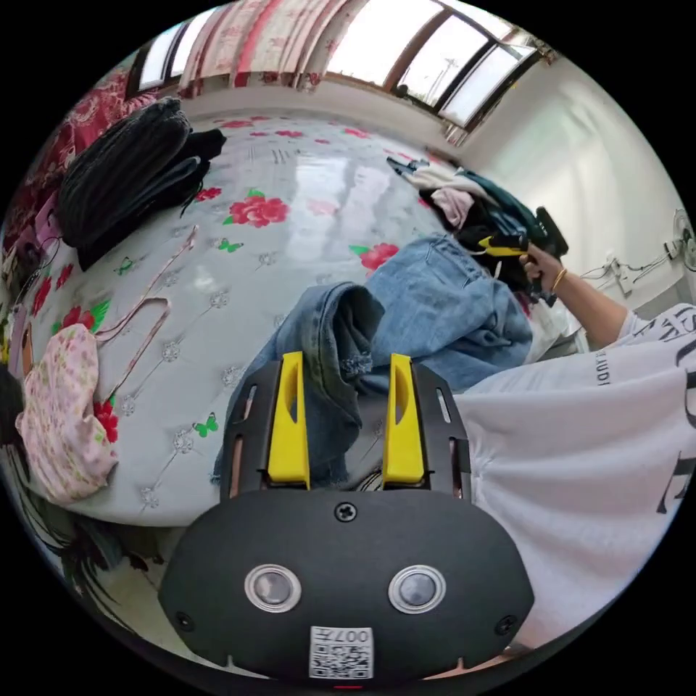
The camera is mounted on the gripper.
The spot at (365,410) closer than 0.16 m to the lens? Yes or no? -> No
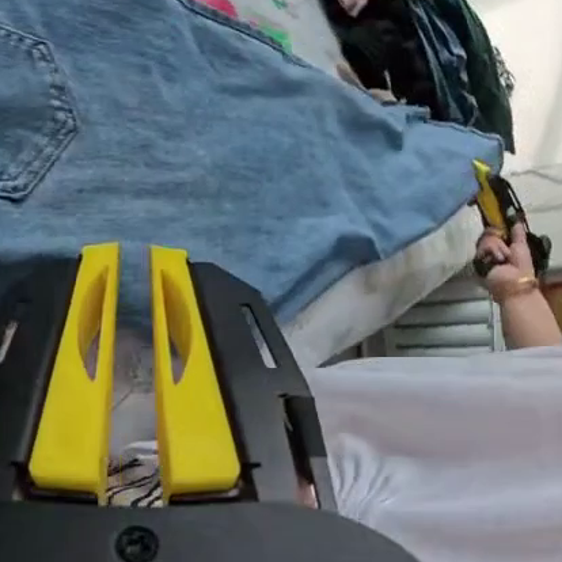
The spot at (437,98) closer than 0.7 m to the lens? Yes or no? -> No
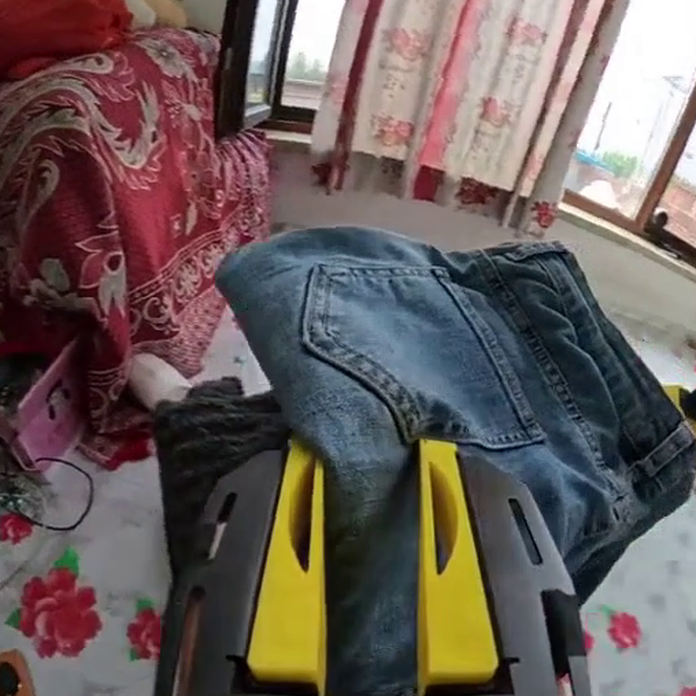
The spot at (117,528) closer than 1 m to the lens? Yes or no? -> Yes
